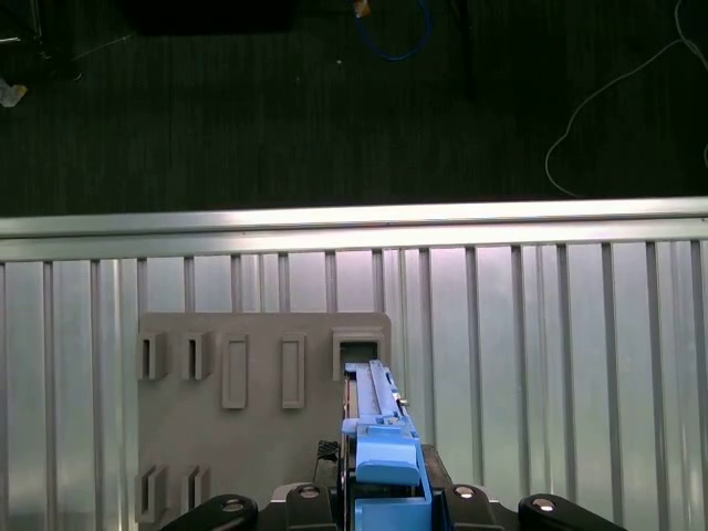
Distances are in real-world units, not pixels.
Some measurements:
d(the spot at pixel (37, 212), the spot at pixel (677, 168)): 70.1 inches.
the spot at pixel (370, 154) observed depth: 47.0 inches.
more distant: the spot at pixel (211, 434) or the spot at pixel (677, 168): The spot at pixel (677, 168).
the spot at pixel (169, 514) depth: 13.8 inches.
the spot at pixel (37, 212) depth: 46.3 inches.
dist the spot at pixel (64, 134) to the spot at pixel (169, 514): 46.9 inches.
